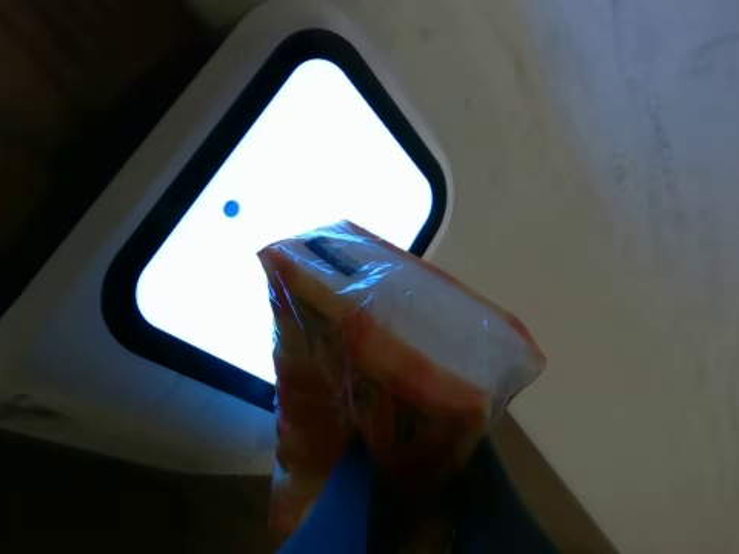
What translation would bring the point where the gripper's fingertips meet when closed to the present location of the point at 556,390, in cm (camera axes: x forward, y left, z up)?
(23.8, -12.0, -4.3)

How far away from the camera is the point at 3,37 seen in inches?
5.83

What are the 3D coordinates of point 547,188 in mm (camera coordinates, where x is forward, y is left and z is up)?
(194, -71, 35)

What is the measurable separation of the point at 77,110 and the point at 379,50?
0.322 feet

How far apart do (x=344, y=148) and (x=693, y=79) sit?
10.7 cm

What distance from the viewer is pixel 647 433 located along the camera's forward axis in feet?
1.113

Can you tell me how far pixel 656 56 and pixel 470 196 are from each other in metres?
0.090

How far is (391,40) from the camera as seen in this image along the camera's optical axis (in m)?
0.168

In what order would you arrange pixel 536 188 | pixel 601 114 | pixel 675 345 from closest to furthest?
pixel 601 114 → pixel 536 188 → pixel 675 345

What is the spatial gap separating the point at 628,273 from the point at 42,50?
23.1 cm

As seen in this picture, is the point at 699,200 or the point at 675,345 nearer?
the point at 699,200

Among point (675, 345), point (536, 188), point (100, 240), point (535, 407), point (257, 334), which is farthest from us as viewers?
point (535, 407)

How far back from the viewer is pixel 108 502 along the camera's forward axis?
167mm

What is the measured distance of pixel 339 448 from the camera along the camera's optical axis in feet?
0.312

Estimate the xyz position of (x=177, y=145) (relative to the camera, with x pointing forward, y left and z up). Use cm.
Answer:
(10.4, 3.8, 2.6)

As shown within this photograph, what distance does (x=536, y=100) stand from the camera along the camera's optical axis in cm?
16.6

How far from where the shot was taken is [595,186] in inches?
7.28

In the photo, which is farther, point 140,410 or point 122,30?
point 122,30

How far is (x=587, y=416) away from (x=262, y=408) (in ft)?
0.955

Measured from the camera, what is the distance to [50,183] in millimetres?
156

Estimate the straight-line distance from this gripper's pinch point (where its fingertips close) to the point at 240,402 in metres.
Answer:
0.055

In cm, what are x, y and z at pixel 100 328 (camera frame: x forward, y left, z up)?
(10.4, 5.3, -1.0)

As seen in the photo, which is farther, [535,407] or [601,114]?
[535,407]

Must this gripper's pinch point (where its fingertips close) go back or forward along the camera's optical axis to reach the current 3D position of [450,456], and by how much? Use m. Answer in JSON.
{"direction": "back", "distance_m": 0.027}

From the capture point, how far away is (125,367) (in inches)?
4.32

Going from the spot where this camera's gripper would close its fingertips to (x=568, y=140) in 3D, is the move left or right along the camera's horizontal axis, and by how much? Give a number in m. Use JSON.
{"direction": "right", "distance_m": 0.064}

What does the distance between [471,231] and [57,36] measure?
16.8 centimetres
